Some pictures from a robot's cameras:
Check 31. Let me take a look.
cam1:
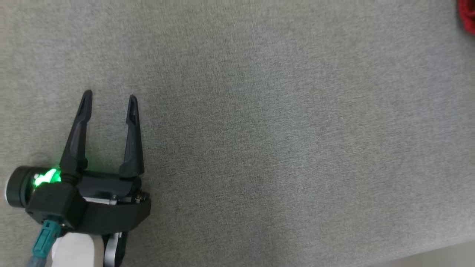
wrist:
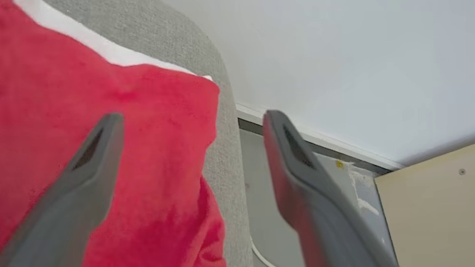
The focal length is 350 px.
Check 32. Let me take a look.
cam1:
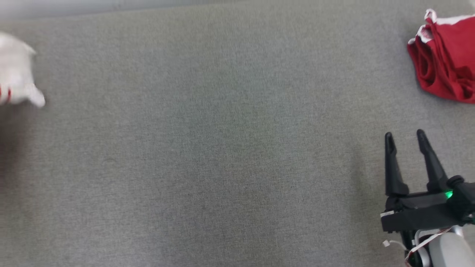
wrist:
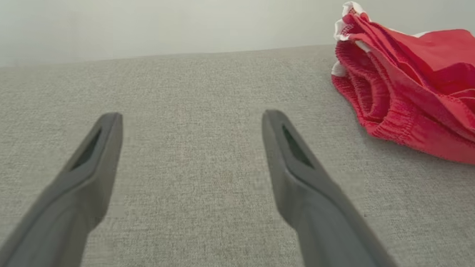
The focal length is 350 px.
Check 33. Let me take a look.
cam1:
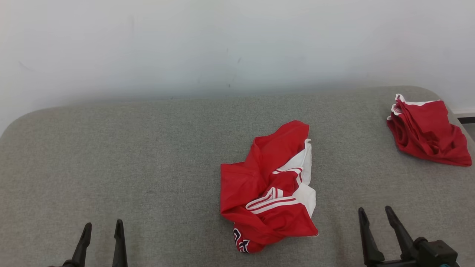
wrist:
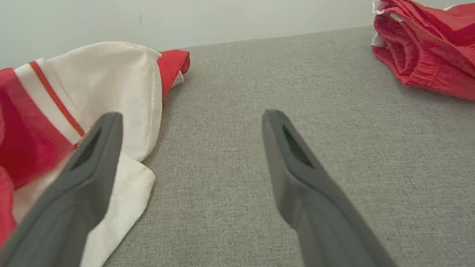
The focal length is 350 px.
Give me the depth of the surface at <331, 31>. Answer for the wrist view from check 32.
59.6 cm
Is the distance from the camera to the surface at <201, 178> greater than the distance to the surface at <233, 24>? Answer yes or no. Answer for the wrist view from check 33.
no
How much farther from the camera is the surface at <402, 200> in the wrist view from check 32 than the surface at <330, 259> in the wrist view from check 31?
15.0 cm
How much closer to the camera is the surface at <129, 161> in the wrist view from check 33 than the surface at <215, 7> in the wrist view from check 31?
19.4 cm
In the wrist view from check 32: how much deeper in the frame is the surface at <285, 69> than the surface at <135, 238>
17.3 cm
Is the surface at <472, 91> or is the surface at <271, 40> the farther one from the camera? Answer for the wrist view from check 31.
the surface at <472, 91>
